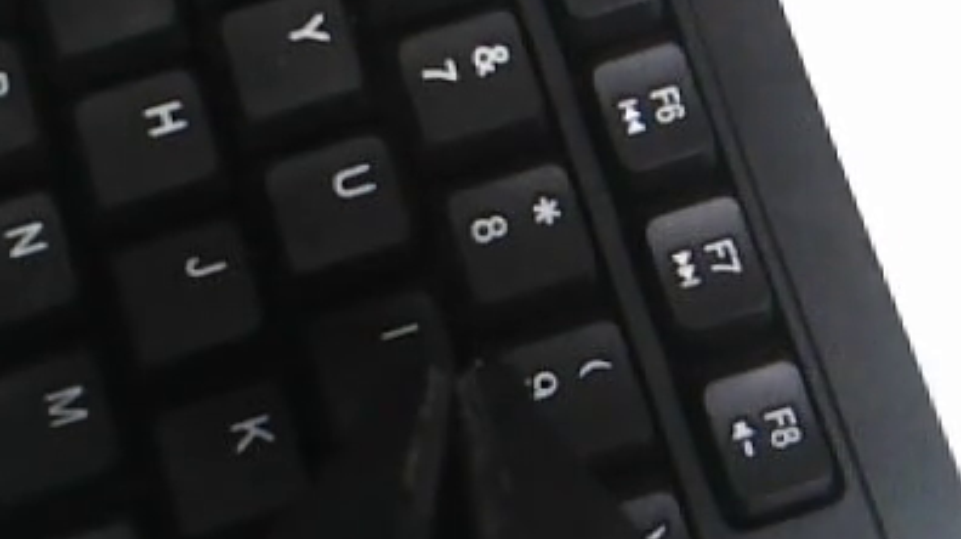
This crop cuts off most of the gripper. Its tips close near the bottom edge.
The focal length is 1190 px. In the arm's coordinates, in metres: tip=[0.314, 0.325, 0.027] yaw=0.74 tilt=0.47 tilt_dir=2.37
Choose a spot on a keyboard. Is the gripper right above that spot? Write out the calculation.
Keyboard: pixel (190, 40)
Spot straight below the gripper: (449, 498)
Gap right in the picture ≈ -0.032 m
Gap up in the picture ≈ 0.052 m
Picture right, in the arm's axes = (cos(yaw), sin(yaw)) = (cos(0.74), sin(0.74)) = (0.738, 0.674)
Picture up, in the arm's axes = (-sin(yaw), cos(yaw)) = (-0.674, 0.738)
Move = gap right × picture right + gap up × picture up = -0.032 × (0.738, 0.674) + 0.052 × (-0.674, 0.738) = (-0.059, 0.017) m
Goal = tip + move = (0.314, 0.325) + (-0.059, 0.017) = (0.255, 0.342) m
Length of the move = √((-0.059)² + 0.017²) = 0.061 m
Lined up (within 0.02 m)? 0.061 ≥ 0.02, so no
